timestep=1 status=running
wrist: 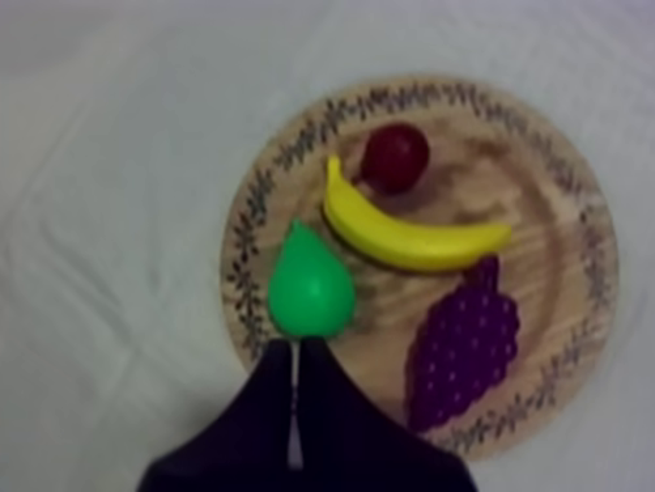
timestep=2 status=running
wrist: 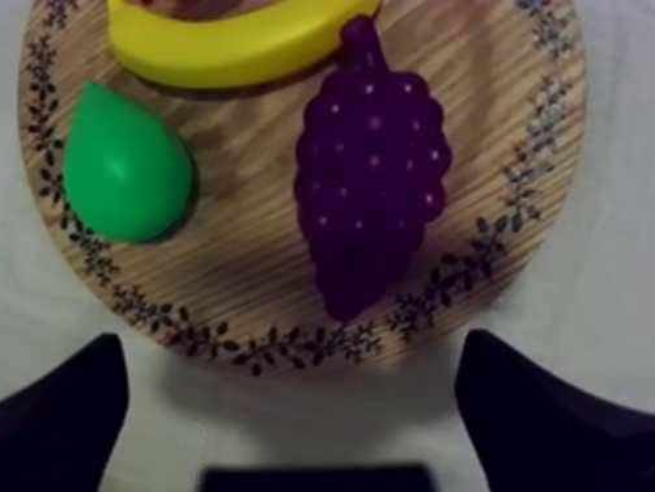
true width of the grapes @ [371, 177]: 6.4 centimeters.
